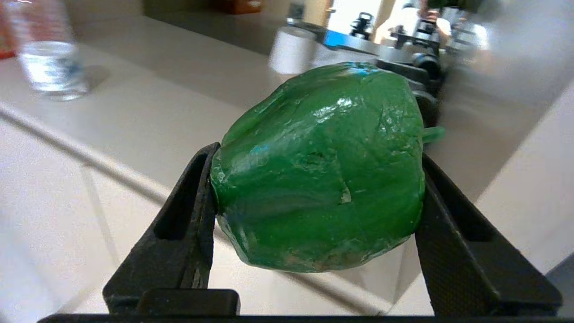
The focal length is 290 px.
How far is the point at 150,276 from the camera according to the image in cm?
6.5

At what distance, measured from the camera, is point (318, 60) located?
0.704 metres

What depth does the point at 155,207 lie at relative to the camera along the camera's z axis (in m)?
0.395

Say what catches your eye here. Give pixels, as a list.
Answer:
- pepper (320, 170)

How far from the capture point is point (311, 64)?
0.700 m

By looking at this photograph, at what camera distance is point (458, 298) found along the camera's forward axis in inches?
2.99
